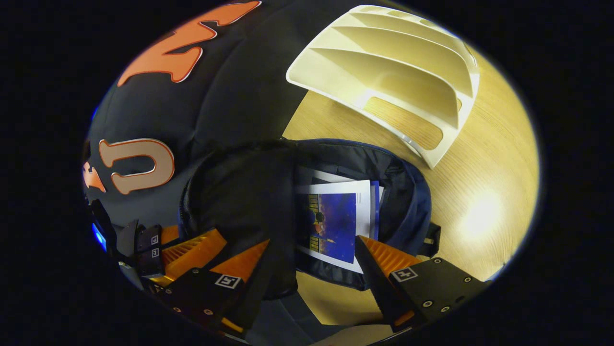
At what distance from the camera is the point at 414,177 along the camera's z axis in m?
0.183

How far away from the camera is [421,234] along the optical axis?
157mm

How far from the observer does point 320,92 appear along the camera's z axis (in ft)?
0.526

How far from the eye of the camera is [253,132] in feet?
1.530

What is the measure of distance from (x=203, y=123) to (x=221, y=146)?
0.115 meters

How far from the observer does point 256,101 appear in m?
0.388

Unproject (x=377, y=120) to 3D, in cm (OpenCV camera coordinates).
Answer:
(6.3, -5.8, 12.1)

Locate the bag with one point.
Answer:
(407,211)

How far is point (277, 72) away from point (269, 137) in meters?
0.262

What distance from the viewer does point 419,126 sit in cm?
19.3

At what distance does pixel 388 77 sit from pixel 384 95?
2.05 inches

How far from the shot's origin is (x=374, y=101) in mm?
260

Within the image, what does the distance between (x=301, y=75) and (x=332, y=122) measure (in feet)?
0.592

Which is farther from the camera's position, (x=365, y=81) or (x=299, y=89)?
(x=299, y=89)

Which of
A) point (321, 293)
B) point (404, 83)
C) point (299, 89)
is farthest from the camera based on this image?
point (299, 89)

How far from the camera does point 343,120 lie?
1.102ft

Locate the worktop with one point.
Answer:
(489, 158)

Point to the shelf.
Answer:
[398, 91]

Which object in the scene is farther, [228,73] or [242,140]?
[242,140]

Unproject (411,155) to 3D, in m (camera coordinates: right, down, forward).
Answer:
(0.171, -0.040, 0.211)

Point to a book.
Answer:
(336, 226)
